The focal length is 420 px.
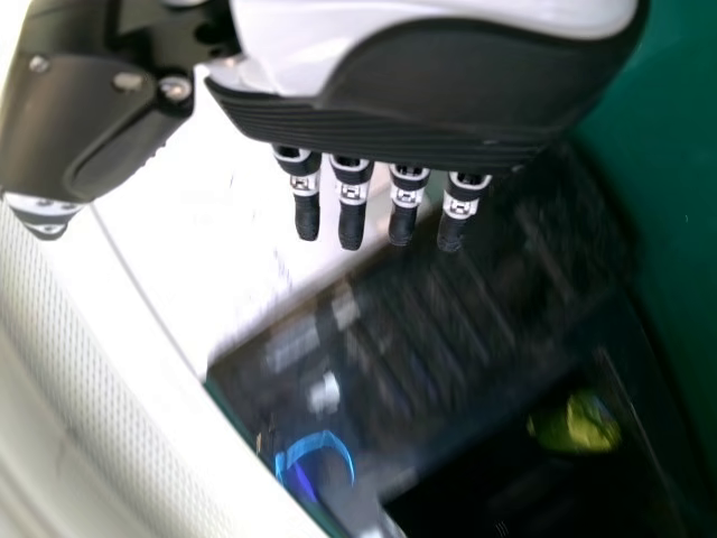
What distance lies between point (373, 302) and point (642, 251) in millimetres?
169

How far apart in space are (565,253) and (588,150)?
0.067 m

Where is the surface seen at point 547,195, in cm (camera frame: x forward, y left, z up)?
(22.9, -9.0, 3.9)

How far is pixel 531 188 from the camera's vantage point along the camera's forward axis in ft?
0.750

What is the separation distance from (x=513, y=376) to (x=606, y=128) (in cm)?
15.0

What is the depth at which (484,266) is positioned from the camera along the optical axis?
225 millimetres

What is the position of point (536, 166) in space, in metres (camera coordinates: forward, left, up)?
(0.230, -0.084, 0.056)

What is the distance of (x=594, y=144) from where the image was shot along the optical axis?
226 mm

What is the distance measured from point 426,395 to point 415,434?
0.024 m

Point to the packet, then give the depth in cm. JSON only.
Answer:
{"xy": [577, 424], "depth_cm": 30.4}

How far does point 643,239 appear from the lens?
228mm

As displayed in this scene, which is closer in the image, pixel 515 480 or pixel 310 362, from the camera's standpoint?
pixel 310 362

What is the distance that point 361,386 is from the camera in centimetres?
21.7

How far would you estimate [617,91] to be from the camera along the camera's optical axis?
0.187 m

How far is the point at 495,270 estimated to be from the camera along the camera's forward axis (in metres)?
0.226

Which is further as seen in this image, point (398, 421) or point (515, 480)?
point (515, 480)

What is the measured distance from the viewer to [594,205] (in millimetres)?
230
